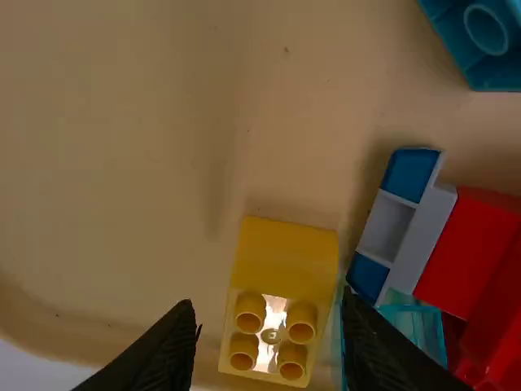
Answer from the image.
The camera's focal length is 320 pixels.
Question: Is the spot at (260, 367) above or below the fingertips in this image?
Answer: Below.

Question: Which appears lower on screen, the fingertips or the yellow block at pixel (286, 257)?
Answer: The fingertips.

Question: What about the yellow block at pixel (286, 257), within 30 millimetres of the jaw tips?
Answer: Yes.

